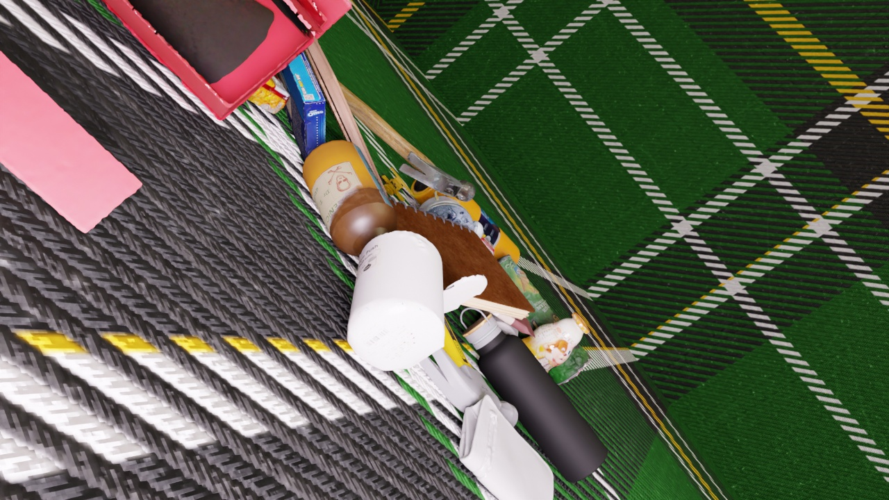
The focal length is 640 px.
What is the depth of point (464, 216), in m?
1.053
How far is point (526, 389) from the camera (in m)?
0.716
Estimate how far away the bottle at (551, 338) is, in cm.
93.8
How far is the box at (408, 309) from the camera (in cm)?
55.5
